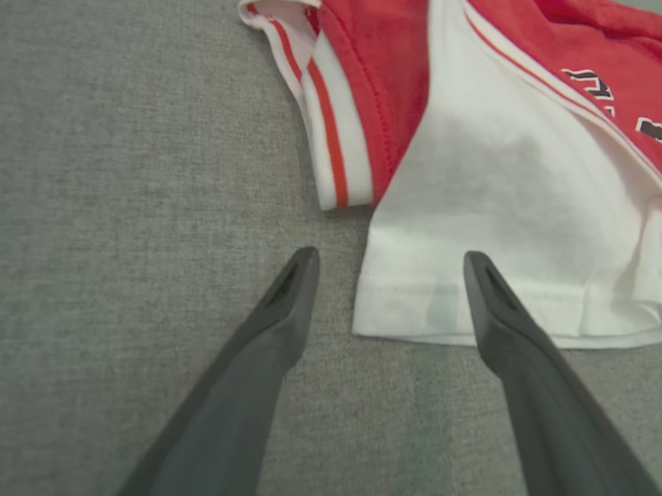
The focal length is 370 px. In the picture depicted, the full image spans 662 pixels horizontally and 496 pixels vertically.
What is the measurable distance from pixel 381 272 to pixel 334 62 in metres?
0.063

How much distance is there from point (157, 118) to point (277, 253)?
0.178ft

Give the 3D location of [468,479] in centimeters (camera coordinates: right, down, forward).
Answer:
(3.8, 6.5, 9.8)

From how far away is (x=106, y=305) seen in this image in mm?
93

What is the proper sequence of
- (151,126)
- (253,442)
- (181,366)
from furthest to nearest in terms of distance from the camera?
1. (151,126)
2. (181,366)
3. (253,442)

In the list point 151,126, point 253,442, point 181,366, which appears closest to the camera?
point 253,442

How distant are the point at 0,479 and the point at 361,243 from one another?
9.7 cm

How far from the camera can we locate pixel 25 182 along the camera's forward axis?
0.099 meters

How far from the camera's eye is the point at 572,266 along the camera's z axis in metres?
0.115

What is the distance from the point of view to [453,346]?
0.109 metres

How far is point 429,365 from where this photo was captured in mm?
105

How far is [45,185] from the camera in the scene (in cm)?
9.9

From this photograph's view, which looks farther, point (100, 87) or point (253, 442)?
point (100, 87)

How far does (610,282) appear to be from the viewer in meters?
0.118

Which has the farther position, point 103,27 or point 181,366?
point 103,27

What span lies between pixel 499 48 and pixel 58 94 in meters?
0.135

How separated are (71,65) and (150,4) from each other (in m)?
0.037

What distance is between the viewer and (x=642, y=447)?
11.3cm

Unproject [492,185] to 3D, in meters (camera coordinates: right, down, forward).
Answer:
(0.046, -0.018, 0.098)

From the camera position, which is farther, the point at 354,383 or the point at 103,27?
the point at 103,27

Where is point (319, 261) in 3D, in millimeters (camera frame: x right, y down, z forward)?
(-3, 4, 101)

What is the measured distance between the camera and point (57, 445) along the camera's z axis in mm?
82

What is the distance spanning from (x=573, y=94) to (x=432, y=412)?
122 mm
